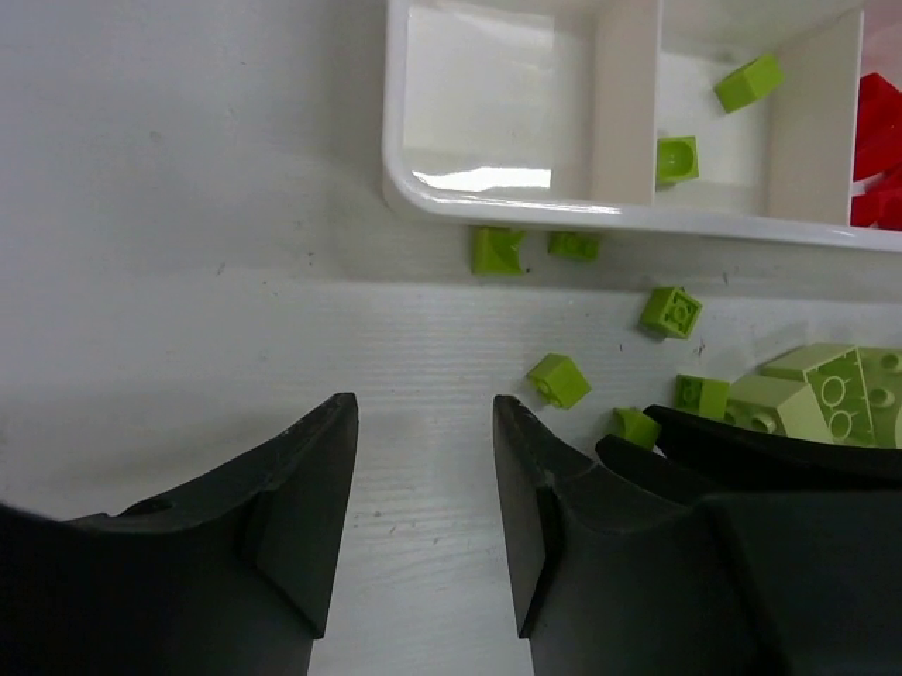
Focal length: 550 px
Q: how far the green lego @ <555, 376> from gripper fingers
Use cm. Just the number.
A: 6.8
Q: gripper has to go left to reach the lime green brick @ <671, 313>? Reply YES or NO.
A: NO
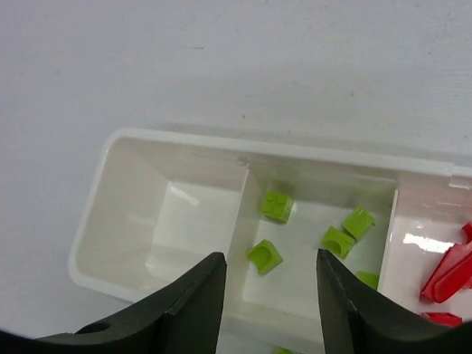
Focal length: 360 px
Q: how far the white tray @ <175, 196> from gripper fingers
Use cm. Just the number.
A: 14.3
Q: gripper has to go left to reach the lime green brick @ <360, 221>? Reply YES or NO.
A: NO
